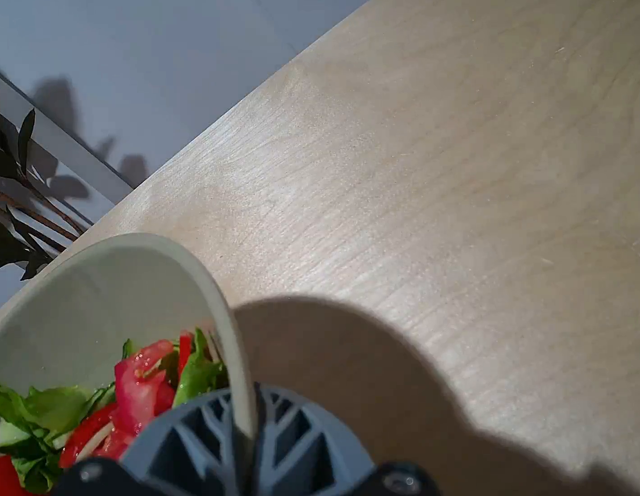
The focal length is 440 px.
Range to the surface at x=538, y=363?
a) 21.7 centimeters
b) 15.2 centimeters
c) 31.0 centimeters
b
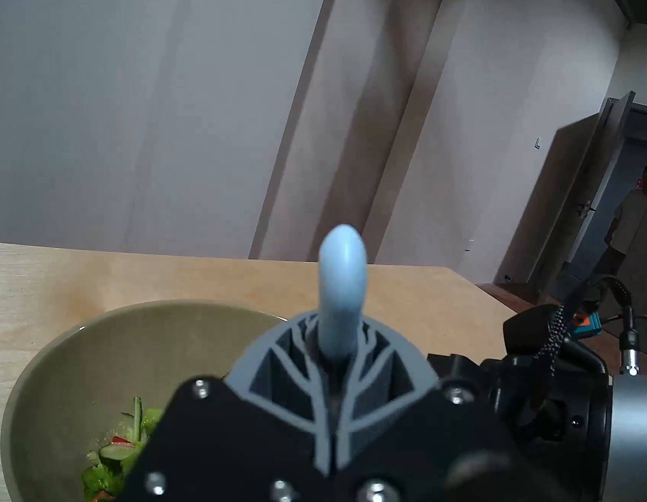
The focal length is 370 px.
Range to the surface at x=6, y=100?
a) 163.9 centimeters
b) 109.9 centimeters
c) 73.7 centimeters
b
